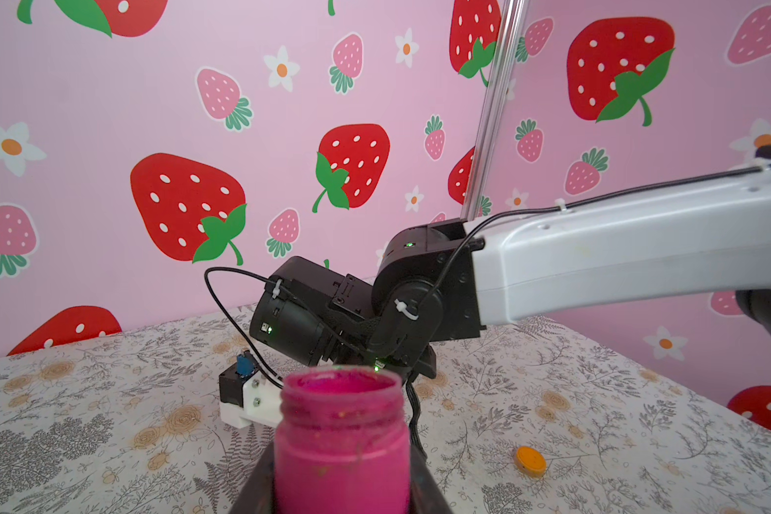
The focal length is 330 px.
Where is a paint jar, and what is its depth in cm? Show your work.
Location: (330, 490)
Opposite edges: (274, 459), (409, 459)
Span in pixels = 409 - 274 = 135 px
Actual span ~ 2.9 cm
Depth = focal length * actual span / span in pixels = 330 * 2.9 / 135 = 7.1 cm
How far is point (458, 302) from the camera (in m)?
0.187
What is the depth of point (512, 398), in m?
0.487
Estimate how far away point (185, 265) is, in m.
0.612
